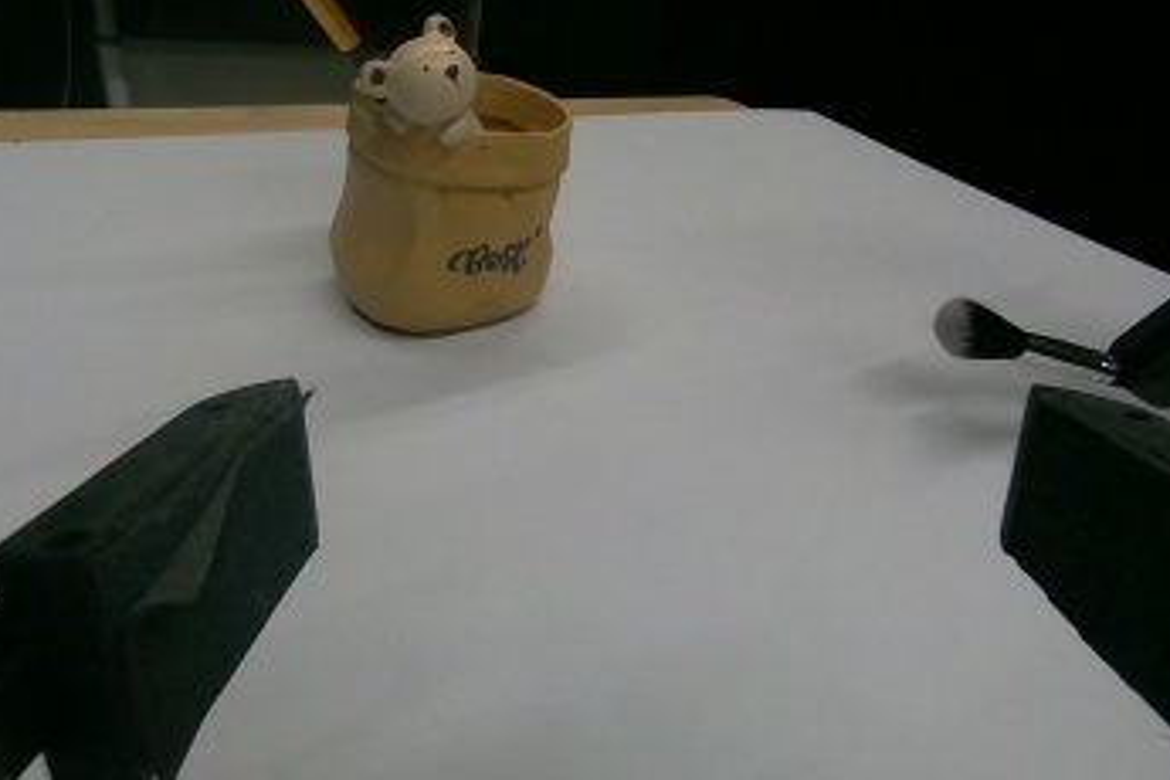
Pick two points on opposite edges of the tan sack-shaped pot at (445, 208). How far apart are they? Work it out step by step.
True span: about 7.2 cm
Edge pixels: (345, 187), (549, 217)
Apparent span = sqrt((549 - 345)^2 + (217 - 187)^2) = 206 px
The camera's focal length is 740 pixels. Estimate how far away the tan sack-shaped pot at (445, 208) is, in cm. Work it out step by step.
Depth = focal length * true span / apparent span = 740 * 7.2 / 206 = 25.9 cm
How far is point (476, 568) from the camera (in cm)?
19.2
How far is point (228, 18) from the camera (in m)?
1.495
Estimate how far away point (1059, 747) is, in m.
0.184
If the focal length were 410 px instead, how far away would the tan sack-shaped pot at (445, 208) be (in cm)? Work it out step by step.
Depth = focal length * true span / apparent span = 410 * 7.2 / 206 = 14.3 cm
